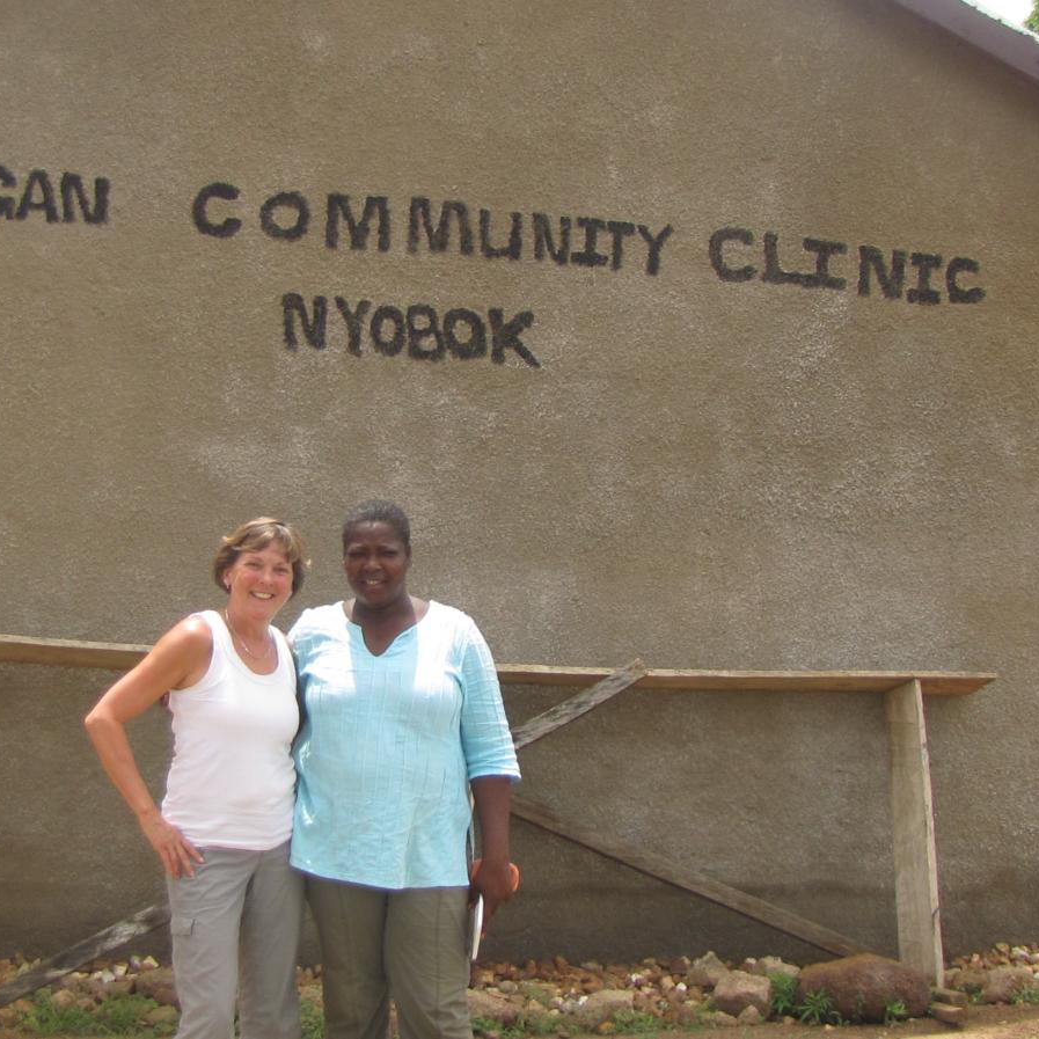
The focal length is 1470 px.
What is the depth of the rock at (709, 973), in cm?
557.0
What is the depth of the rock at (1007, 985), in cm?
553.5
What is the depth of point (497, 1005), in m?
5.12
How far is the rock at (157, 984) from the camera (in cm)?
515.2
